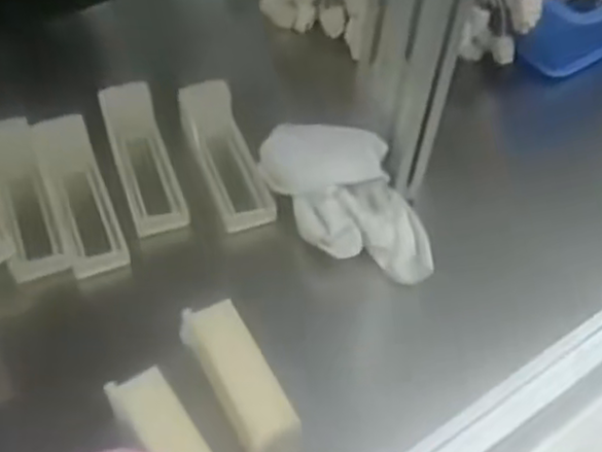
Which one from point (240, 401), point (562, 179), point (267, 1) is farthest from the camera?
point (562, 179)

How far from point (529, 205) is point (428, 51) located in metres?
0.56

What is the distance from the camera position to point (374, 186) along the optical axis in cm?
67.2

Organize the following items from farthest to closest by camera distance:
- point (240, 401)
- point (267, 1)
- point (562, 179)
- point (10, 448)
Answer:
point (562, 179) → point (267, 1) → point (10, 448) → point (240, 401)

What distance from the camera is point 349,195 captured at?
671 mm

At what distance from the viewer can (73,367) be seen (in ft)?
2.38

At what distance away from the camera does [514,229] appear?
112.9cm

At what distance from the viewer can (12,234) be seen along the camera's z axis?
65.0 cm

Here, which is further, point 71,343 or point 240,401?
point 71,343

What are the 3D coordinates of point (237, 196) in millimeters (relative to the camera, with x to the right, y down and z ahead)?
(-63, -30, 724)

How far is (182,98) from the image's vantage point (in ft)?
2.42

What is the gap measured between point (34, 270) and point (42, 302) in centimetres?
8.1

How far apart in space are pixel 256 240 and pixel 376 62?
0.659ft

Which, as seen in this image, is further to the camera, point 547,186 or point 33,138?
point 547,186

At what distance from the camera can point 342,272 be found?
0.72m

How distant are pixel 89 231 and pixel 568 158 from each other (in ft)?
2.31

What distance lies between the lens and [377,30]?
2.101 ft

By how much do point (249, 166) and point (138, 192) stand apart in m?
0.12

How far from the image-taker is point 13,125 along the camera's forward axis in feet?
2.30

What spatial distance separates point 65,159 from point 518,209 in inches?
27.34

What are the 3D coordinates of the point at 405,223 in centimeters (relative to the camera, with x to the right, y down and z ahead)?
(9.7, -0.2, 67.6)

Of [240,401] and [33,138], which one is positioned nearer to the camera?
[240,401]

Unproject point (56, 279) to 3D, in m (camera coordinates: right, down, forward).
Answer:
(-0.240, 0.052, 0.710)
